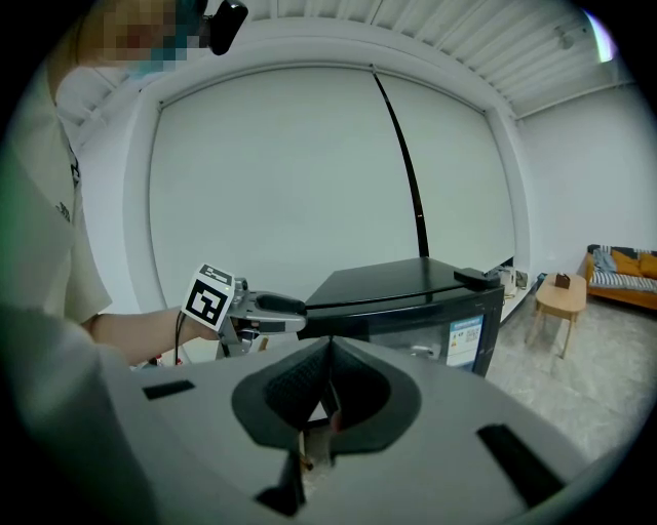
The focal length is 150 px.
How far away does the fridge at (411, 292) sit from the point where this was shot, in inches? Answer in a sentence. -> Relative to the camera, the fridge at (411, 292) sits at a depth of 10.8in.
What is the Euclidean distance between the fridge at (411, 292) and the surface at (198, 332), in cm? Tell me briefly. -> Straight-line distance, the fridge at (411, 292) to the surface at (198, 332): 38.8cm.
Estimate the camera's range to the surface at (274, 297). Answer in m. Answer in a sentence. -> The z-distance from the camera to the surface at (274, 297) is 0.295m.
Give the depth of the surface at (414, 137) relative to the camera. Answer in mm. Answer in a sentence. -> Relative to the camera, the surface at (414, 137) sits at a depth of 894mm.
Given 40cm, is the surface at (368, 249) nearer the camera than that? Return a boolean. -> False
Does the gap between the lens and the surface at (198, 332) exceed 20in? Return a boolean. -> False
